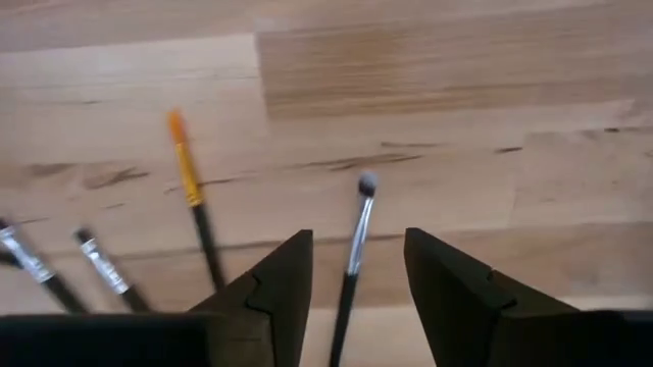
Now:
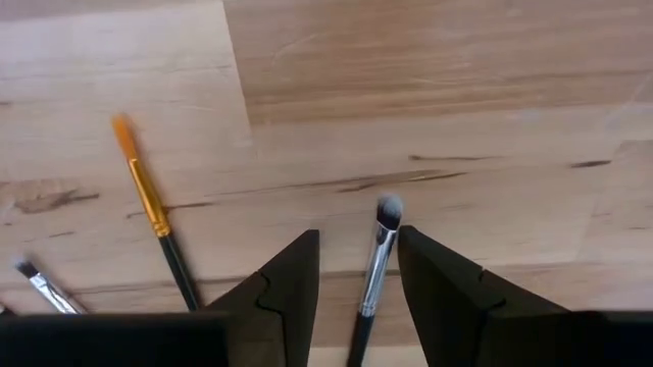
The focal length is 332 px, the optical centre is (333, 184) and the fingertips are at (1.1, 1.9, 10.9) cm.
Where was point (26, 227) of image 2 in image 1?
[86, 201]
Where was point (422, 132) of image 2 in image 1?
[390, 126]
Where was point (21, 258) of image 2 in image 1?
[78, 227]
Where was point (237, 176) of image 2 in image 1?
[256, 158]
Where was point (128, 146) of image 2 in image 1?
[177, 134]
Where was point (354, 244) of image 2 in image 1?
[341, 213]
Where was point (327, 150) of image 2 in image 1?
[322, 138]
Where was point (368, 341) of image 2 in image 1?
[353, 303]
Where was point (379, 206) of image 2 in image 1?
[359, 182]
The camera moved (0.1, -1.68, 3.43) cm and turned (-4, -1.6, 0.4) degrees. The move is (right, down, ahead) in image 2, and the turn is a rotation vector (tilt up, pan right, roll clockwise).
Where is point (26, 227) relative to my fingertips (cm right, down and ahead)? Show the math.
In image 1: (86, 201)
Lens distortion: small
Corrected for the turn = (86, 201) rotated by (4, 1.6, -0.4) degrees = (100, 179)
Parallax in x = 100 − 26 = 74 px
Pixels from centre = 100 − 333 = -233 px
Depth = (focal length × move right − pixels from centre × move ahead) / parallax = (332 × 0.1 − (-233) × 3.43) / 74 = (33.2 − (-799.19)) / 74 = 832.39 / 74 = 11.2 cm
Right of the camera ≈ -10.5 cm
Down from the camera ≈ 1.5 cm
From the fingertips = (right, down, depth) − fingertips = (-10.5, 1.5, 11.2) − (1.1, 1.9, 10.9) = (-11.6, -0.4, 0.3) cm
Between the fingers? no
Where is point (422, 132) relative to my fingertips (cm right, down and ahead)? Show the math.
In image 1: (390, 126)
Lens distortion: small
Corrected for the turn = (390, 126) rotated by (4, 1.6, -0.4) degrees = (400, 101)
Parallax in y = 101 − 132 = -31 px
Pixels from centre = 101 − 184 = -83 px
Depth = (focal length × move down − pixels from centre × move ahead) / parallax = (332 × (-1.68) − (-83) × 3.43) / (-31) = (-557.76 − (-284.69)) / (-31) = -273.07 / (-31) = 8.8 cm
Right of the camera = (x − centre x) × depth / focal length = (422 − 333) × 8.8 / 332 = 2.4 cm
Down from the camera = (y − centre y) × depth / focal length = (132 − 184) × 8.8 / 332 = -1.4 cm
From the fingertips = (right, down, depth) − fingertips = (2.4, -1.4, 8.8) − (1.1, 1.9, 10.9) = (1.3, -3.3, -2.1) cm
Between the fingers? no
